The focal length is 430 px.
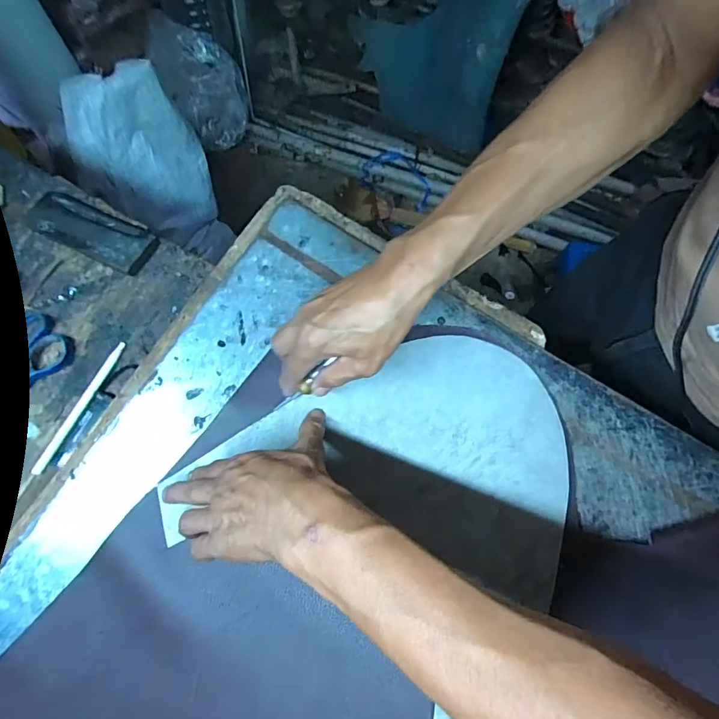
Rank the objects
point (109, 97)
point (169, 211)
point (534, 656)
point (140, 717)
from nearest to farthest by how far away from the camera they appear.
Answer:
1. point (534, 656)
2. point (140, 717)
3. point (109, 97)
4. point (169, 211)

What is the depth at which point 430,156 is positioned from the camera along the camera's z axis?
4.872 feet

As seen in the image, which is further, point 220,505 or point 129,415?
point 129,415

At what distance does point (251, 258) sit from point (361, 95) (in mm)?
1365

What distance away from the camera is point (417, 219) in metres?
1.517

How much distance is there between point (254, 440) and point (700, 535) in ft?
1.244

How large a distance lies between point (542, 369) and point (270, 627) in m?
0.329

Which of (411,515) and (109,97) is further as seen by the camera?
(109,97)

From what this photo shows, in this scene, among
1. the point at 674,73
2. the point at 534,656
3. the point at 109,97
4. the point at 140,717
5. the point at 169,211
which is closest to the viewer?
the point at 534,656

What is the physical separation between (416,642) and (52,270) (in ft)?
1.679

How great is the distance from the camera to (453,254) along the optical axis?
0.294 m

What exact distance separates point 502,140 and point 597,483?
0.293 meters

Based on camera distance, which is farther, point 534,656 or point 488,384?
point 488,384

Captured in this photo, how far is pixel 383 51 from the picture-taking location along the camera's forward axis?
4.581 ft

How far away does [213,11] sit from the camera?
1.321m

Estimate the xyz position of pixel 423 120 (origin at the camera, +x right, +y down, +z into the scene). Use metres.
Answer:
(0.218, -0.813, 1.465)

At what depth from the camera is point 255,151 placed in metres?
1.596

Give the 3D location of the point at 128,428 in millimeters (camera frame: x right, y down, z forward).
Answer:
(-213, 63, 397)

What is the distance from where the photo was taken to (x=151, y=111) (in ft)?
2.988

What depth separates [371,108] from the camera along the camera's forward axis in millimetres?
1521

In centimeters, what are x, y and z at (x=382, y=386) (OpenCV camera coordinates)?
(2.1, 2.5, 40.2)

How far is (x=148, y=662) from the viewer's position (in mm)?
365

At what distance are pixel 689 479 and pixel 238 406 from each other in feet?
1.329
